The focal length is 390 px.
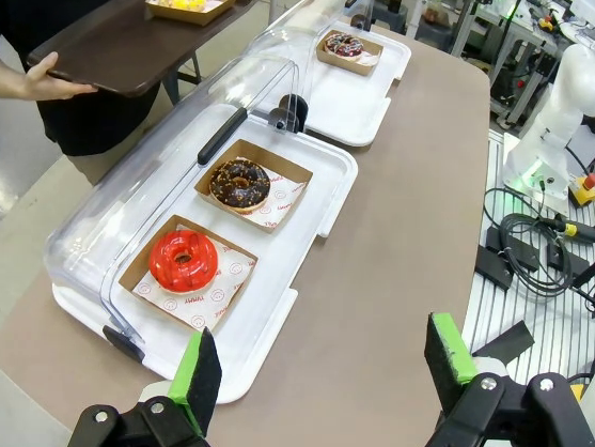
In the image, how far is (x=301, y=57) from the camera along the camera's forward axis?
0.573 metres

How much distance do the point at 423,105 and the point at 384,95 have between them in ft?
0.349

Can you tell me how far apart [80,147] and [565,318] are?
115.9 cm

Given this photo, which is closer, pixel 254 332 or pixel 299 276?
pixel 254 332

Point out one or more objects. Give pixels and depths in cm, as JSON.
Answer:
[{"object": "red donut", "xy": [183, 259], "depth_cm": 50.2}, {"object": "chocolate donut", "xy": [240, 183], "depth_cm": 58.9}]

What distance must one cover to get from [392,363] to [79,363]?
16.46 inches

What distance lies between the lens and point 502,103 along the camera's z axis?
2331 millimetres

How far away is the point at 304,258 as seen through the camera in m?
0.537

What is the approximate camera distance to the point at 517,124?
231.6 centimetres

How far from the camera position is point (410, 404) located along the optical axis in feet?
1.520

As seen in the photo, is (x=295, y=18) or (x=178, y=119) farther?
(x=295, y=18)

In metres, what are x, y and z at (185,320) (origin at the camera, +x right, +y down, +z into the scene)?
(-0.144, 0.125, 0.474)

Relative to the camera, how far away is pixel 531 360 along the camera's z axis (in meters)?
0.665

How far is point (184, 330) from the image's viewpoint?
46.6 cm

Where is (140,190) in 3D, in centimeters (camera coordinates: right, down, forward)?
(-16.5, -3.4, 38.4)

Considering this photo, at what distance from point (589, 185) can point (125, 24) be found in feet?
3.982

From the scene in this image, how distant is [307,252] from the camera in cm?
57.1
